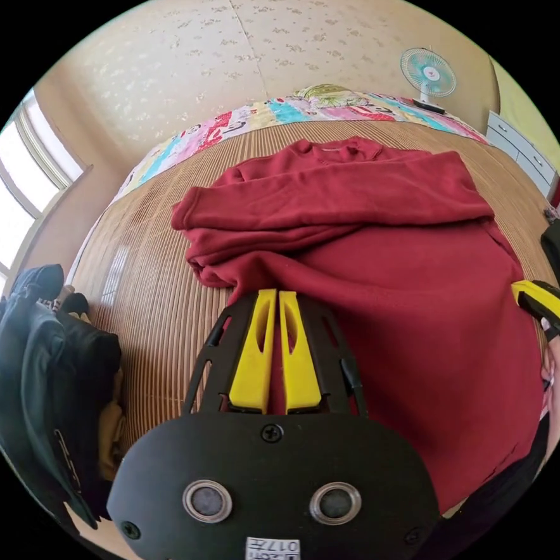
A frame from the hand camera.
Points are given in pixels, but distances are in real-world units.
**Question:** From the spot at (154, 419), how far is the spot at (181, 247)?
**Answer:** Best guess: 31 centimetres.

**Question:** Depth reading at the spot at (199, 305)?
**Answer:** 25 centimetres.

**Question:** How far does the camera sit from the spot at (181, 247)?
**Answer:** Estimated at 33 centimetres.

**Question:** How much is the distance from the spot at (199, 305) to the spot at (263, 152)?
**Answer:** It comes to 49 centimetres.

**Question:** I need to know: is the spot at (263, 152) over 70 centimetres from the camera?
**Answer:** no

**Question:** How far is the spot at (154, 419) from me, looking through this camera?
**Answer:** Estimated at 17 centimetres.

